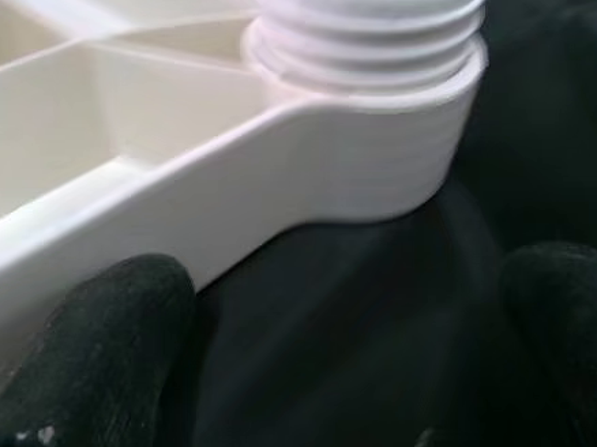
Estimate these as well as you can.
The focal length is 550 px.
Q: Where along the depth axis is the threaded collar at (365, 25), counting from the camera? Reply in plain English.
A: The z-distance from the camera to the threaded collar at (365, 25) is 9.4 cm.
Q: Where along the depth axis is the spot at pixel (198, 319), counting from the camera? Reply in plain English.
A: The z-distance from the camera to the spot at pixel (198, 319) is 10.4 cm.
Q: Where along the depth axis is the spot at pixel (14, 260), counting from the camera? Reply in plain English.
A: The z-distance from the camera to the spot at pixel (14, 260) is 7.2 cm.
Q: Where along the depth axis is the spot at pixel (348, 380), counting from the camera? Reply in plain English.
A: The z-distance from the camera to the spot at pixel (348, 380) is 9.8 cm.
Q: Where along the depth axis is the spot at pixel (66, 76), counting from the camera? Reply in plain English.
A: The z-distance from the camera to the spot at pixel (66, 76) is 12.2 cm.
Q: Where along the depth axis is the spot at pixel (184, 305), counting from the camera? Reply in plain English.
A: The z-distance from the camera to the spot at pixel (184, 305) is 8.6 cm.
